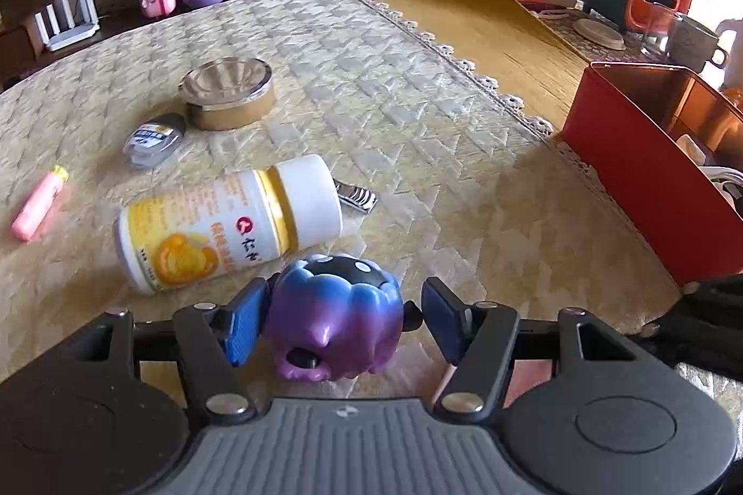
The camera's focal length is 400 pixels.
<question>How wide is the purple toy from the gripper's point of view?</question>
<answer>0.047 metres</answer>
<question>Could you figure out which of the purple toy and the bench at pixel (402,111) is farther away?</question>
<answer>the bench</answer>
